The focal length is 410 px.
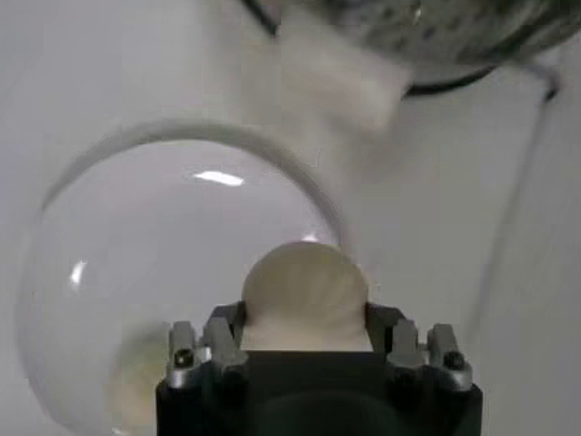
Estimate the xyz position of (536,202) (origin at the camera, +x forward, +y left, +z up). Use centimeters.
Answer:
(58.5, -35.3, 2.2)

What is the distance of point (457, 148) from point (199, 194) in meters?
0.341

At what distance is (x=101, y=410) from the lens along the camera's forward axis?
0.440m

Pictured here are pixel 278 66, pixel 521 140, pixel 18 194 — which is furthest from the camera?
pixel 521 140

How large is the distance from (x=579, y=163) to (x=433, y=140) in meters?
0.251

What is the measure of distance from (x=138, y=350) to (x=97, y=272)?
0.099 metres

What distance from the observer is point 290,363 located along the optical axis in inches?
6.23

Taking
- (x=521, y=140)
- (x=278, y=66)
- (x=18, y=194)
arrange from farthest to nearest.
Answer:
(x=521, y=140) → (x=278, y=66) → (x=18, y=194)

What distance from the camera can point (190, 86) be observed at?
437 millimetres

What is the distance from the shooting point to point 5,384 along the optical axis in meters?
0.415

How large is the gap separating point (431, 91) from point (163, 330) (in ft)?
1.428

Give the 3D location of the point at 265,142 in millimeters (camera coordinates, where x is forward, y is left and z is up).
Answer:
(466, 29, 86)

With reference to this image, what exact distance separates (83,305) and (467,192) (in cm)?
49.1

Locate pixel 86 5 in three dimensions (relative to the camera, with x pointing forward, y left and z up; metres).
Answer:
(0.404, 0.206, 0.214)

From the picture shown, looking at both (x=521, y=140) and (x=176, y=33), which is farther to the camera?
(x=521, y=140)

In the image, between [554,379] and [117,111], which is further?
[554,379]

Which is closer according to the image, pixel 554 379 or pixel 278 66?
pixel 278 66

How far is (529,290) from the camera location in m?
0.597

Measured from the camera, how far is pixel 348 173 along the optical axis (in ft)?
1.641

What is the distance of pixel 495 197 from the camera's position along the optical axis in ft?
1.840

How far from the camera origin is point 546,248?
0.597m

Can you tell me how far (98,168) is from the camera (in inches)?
16.26

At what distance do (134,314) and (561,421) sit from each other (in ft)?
2.188
